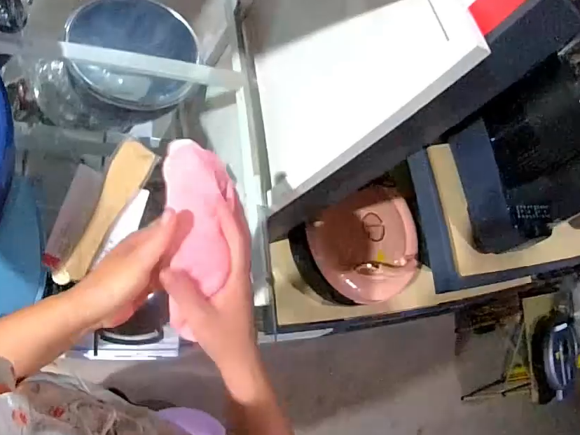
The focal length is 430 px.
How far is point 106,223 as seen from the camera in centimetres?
49.3

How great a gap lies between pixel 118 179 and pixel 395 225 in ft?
2.28

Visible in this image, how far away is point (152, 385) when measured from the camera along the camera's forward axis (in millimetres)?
1250

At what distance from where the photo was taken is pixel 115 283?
0.32m

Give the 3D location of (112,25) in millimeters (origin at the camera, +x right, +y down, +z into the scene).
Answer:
(-402, -446, 871)

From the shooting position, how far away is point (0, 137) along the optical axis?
37.0 centimetres

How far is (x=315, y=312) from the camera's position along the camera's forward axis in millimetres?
1024

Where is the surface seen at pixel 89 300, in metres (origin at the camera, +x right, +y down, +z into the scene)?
(-0.158, 0.071, 0.317)

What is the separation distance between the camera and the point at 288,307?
0.99 meters

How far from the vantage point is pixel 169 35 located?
92.9 cm

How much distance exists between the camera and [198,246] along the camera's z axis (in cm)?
34.6

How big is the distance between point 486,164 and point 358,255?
434mm

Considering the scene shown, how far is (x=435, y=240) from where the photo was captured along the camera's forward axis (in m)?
0.57

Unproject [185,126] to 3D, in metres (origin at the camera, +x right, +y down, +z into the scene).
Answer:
(-0.265, -0.231, 1.061)
